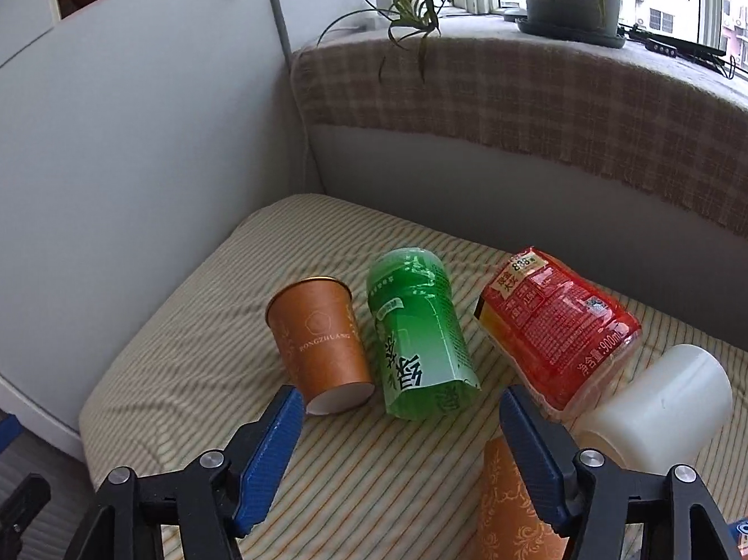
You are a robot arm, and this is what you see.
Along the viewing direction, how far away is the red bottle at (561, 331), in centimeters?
Looks like 17.8 cm.
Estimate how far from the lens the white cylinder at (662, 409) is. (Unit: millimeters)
It's about 141 mm away.
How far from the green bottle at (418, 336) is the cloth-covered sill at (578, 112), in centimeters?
About 27.1 cm.
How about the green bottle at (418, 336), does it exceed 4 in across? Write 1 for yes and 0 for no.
0
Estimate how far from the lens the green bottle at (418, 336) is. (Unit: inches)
8.3 in or so.
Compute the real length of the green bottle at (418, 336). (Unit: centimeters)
12.0 cm end to end.
